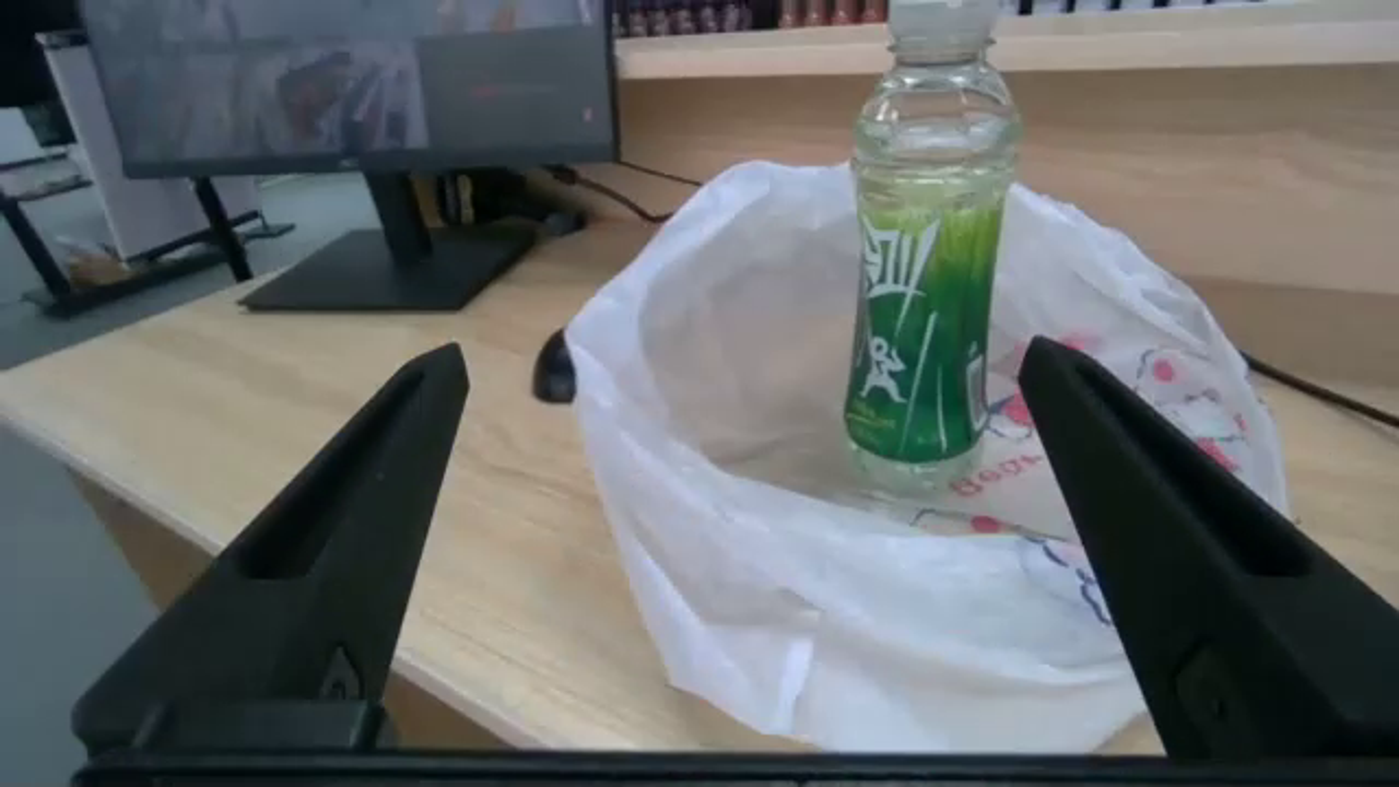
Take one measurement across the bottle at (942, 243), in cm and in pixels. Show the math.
Actual size ≈ 5.3 cm
Opposite edges: (862, 237), (995, 248)
Size in pixels = sqrt((995 - 862)^2 + (248 - 237)^2) = 133 px
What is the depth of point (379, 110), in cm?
57.8
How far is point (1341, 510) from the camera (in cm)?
30.4
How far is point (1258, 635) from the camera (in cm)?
6.9
